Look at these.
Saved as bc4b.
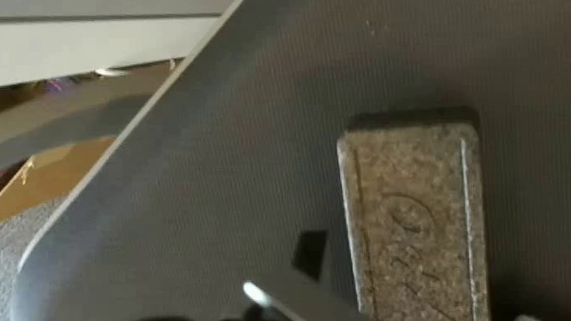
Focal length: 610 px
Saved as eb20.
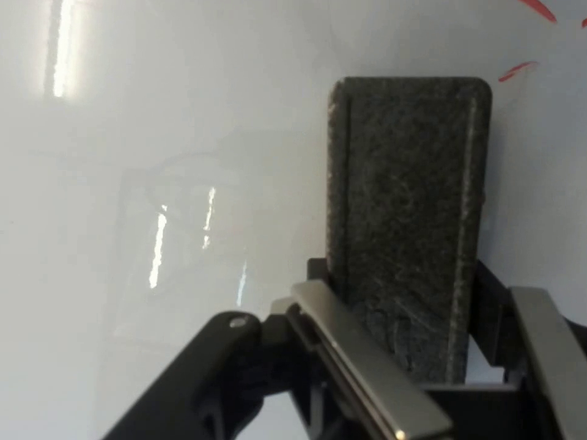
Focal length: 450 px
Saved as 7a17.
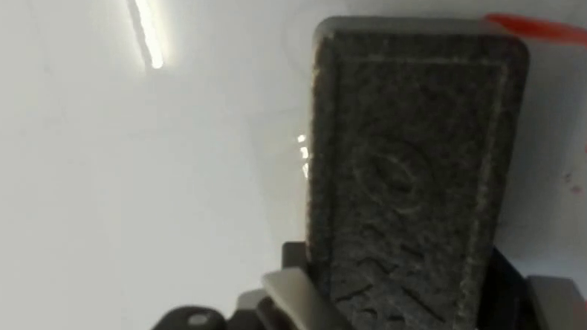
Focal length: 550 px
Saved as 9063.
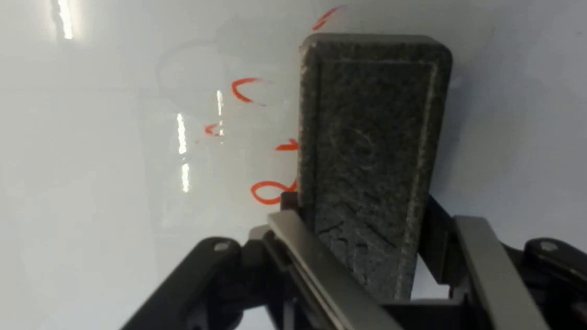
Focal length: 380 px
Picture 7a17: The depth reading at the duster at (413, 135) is 136 mm.
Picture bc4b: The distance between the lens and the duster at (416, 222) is 210 mm.
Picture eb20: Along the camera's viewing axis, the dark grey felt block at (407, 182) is 141 mm out.
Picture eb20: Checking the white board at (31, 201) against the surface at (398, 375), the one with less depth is the surface at (398, 375).
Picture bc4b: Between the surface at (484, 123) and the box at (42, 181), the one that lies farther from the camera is the box at (42, 181).
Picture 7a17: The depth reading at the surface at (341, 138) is 138 mm.
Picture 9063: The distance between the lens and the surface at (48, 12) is 159 mm.
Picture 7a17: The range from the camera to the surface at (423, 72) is 131 mm.
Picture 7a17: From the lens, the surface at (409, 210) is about 142 mm away.
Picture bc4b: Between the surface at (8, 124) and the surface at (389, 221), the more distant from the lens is the surface at (8, 124).
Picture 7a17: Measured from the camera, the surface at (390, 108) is 134 mm away.
